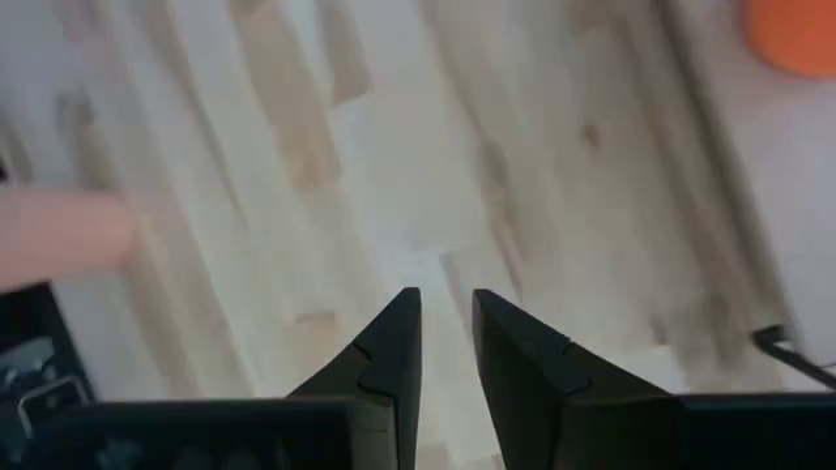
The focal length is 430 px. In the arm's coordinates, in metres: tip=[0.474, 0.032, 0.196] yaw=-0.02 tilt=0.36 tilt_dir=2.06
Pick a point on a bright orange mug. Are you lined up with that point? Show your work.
Bright orange mug: at (790, 25)
Where the gripper would land: (481, 245)
Error right in the image ≈ 0.150 m
Error up in the image ≈ 0.114 m
Image right, in the arm's axes = (cos(yaw), sin(yaw)) = (cos(-0.02), sin(-0.02)) = (1.000, -0.020)
Image up, in the arm's axes = (-sin(yaw), cos(yaw)) = (0.020, 1.000)
Move = error right × image right + error up × image up = 0.150 × (1.000, -0.020) + 0.114 × (0.020, 1.000) = (0.152, 0.111) m
Target = tip + move = (0.474, 0.032) + (0.152, 0.111) = (0.626, 0.143) m
Distance to move = √(0.152² + 0.111²) = 0.188 m
Lined up (within 0.02 m)? 0.188 ≥ 0.02, so no
